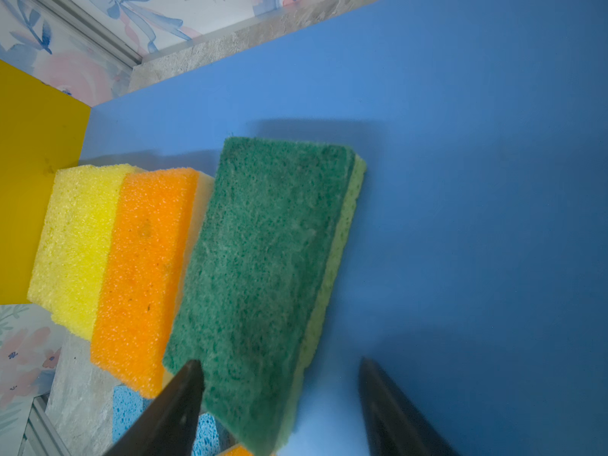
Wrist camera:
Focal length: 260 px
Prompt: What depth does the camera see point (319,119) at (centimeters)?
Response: The depth is 12.7 centimetres.

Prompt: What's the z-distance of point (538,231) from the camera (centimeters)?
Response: Close to 8.6 centimetres.

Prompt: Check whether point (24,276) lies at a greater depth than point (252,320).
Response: Yes

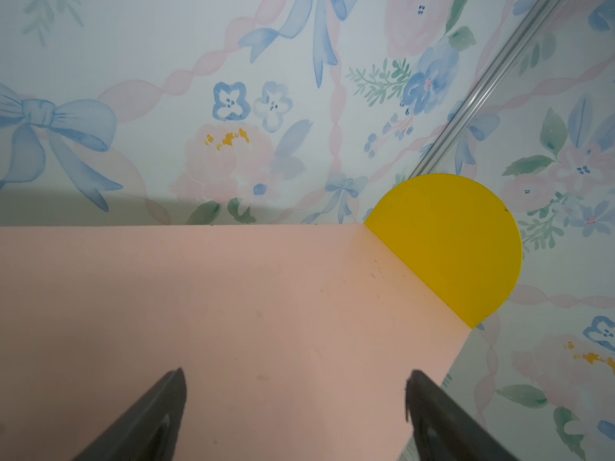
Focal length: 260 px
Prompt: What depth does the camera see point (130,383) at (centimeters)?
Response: The depth is 11.2 centimetres.

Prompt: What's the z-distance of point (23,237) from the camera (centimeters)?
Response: Close to 13.1 centimetres.

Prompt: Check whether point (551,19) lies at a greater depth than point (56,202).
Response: Yes

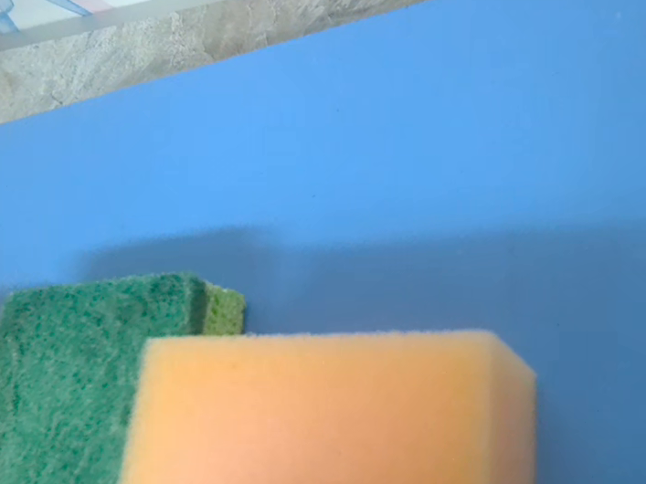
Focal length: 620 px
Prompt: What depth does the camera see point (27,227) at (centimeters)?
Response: The depth is 21.5 centimetres.

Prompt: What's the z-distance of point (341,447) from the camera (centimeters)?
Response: Close to 9.2 centimetres.

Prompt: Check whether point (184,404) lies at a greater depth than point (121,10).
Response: No

